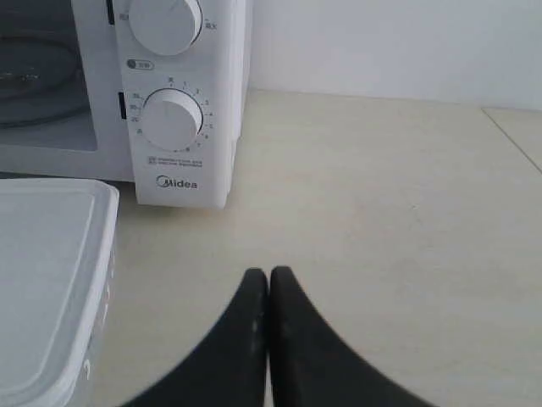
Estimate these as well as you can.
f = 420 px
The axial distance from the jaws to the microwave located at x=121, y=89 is 0.252 m.
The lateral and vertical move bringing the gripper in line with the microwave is 0.119 m left and 0.025 m up.
